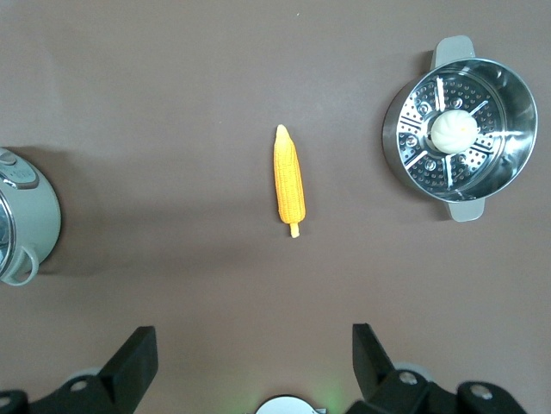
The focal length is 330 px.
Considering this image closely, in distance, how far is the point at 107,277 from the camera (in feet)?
2.219

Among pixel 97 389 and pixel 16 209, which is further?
pixel 16 209

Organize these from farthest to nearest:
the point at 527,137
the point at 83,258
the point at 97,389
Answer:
the point at 83,258 → the point at 527,137 → the point at 97,389

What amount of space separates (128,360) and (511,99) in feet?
2.268

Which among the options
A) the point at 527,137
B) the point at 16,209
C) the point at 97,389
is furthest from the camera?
the point at 527,137

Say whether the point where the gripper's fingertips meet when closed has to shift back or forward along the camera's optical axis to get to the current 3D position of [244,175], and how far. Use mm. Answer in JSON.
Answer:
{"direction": "forward", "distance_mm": 476}

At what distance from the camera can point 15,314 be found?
691 mm

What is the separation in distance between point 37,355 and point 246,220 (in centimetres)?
54.2

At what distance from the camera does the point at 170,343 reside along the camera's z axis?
0.702 m

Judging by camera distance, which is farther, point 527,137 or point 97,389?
point 527,137

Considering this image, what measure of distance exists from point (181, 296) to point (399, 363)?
48.4 cm

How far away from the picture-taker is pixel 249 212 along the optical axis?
653 millimetres

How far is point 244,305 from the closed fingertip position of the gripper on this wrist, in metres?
0.545

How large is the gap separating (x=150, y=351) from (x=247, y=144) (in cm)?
51.9

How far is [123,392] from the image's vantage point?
0.385 ft

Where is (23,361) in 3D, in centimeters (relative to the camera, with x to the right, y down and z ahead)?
(-54.5, 32.9, 70.9)

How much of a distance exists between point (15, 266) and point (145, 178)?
253 mm

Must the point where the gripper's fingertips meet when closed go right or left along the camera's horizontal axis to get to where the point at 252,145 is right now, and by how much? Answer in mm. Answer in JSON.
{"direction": "left", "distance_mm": 36}

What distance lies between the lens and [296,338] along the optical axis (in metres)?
0.699

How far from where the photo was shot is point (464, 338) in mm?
700

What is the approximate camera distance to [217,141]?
62.8cm

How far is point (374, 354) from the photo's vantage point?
0.120 metres

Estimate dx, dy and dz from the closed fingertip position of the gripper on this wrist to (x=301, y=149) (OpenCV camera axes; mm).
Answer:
(56, -171, 467)

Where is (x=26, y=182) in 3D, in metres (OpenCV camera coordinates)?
(-0.430, -0.044, 0.564)

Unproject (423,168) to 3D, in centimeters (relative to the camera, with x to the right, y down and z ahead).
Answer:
(27.5, -7.5, 62.6)

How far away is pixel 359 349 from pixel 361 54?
0.585 metres
